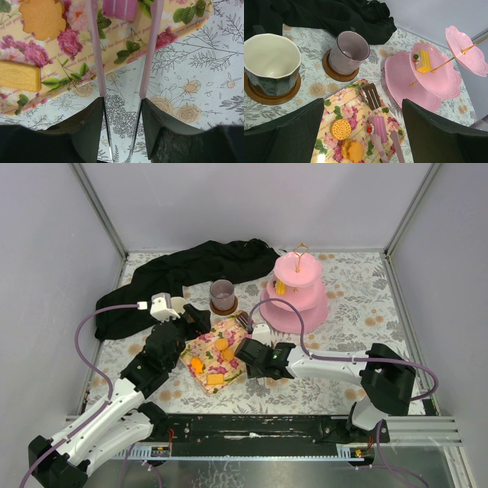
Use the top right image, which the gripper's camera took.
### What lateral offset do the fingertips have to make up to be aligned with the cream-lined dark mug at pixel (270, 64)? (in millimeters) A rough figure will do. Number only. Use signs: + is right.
-192

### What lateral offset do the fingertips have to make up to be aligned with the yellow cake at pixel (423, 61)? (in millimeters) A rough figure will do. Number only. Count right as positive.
168

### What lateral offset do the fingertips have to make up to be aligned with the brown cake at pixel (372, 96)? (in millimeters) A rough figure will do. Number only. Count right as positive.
21

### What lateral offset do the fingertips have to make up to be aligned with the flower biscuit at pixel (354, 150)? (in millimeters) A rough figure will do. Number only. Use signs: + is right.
-22

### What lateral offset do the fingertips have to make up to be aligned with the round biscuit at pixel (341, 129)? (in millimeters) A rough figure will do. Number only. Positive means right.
-54

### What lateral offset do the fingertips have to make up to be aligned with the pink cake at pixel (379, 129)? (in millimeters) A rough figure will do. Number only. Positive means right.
38

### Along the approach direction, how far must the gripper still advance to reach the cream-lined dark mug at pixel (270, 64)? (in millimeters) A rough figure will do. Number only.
137

